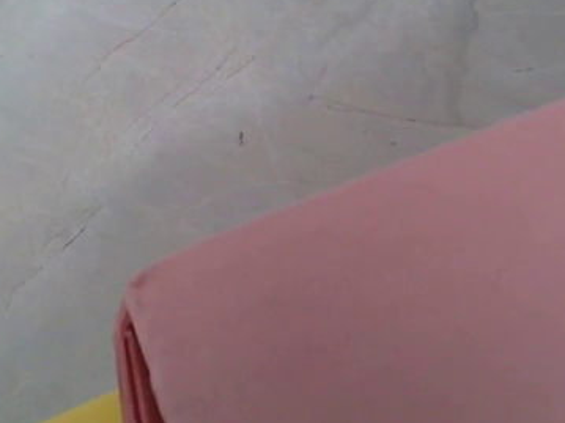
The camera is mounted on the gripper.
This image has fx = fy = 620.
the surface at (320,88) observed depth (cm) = 18
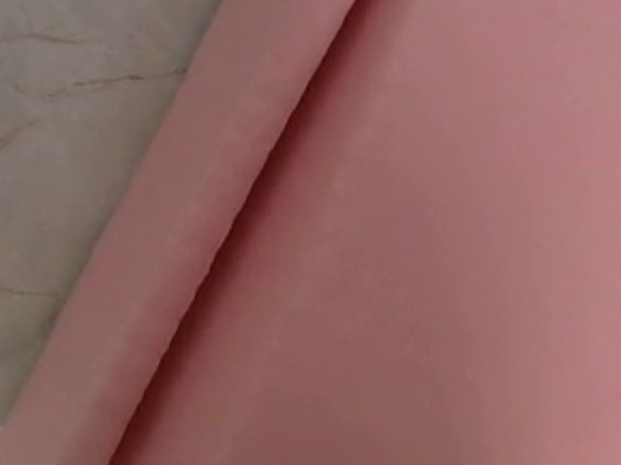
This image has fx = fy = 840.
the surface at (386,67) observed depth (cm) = 9
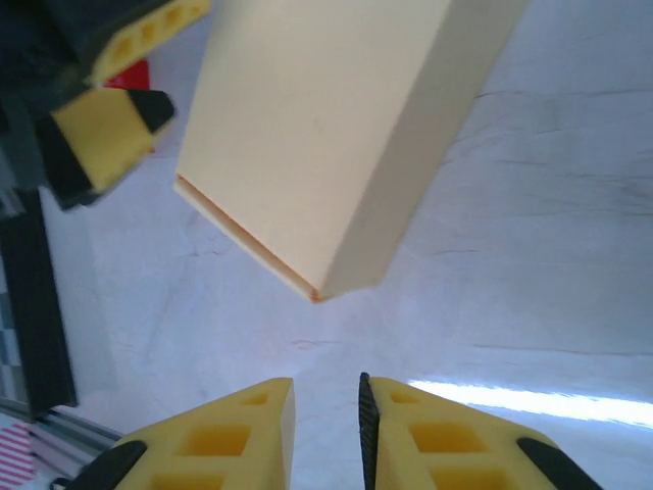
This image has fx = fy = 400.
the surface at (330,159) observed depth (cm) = 14
